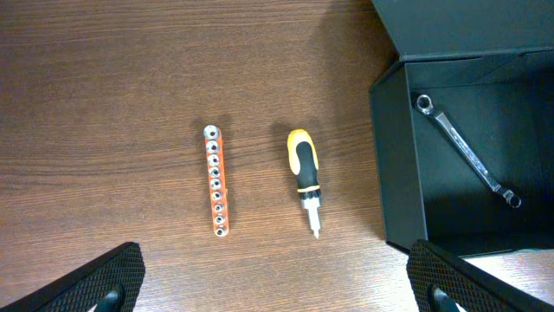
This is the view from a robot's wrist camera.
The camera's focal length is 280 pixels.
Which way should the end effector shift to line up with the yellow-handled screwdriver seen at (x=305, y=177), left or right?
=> right
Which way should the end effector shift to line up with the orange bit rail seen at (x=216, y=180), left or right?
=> left
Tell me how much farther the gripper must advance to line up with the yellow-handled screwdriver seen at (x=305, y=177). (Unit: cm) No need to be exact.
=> 19
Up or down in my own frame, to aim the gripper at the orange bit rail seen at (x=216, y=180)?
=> down
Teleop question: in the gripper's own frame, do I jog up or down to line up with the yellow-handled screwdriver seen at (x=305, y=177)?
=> down
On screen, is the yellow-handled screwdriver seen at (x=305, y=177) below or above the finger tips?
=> above
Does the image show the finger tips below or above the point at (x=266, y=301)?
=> above
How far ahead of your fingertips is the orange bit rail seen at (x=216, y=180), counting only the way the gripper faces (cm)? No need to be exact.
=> 19
